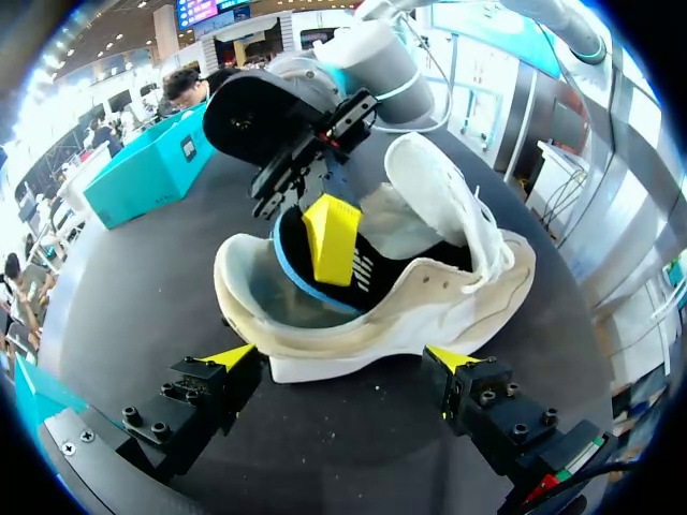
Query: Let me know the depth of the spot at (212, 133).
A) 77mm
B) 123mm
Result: B
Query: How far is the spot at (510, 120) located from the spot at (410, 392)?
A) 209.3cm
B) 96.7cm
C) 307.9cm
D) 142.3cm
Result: A
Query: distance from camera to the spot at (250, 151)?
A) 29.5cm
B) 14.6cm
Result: B
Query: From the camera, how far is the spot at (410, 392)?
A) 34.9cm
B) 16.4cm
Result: B
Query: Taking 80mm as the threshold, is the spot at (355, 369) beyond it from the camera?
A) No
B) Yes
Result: B
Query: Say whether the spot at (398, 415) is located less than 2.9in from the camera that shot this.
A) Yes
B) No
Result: B
